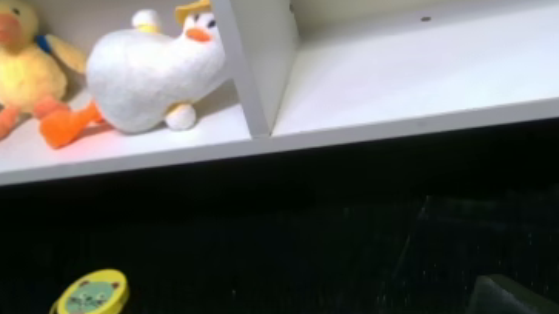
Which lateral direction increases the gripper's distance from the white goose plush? Right
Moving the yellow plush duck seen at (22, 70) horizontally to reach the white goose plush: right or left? Right
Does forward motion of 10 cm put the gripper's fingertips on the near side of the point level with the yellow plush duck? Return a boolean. True
